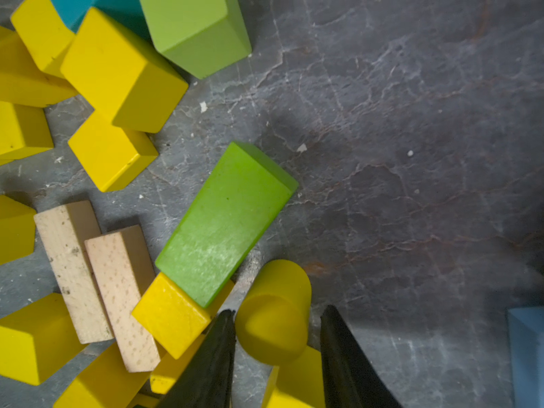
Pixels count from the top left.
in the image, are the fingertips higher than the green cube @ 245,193 No.
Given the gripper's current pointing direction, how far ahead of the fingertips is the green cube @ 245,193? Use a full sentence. The axial distance from the jaws to the green cube @ 245,193 is 1.5 cm.
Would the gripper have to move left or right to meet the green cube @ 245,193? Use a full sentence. In the photo, the green cube @ 245,193 is found to the left of the gripper.
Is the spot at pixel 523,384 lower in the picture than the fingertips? Yes.
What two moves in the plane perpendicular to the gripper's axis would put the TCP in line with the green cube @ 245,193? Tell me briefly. Shift 1.2 cm to the left and 5.1 cm up.
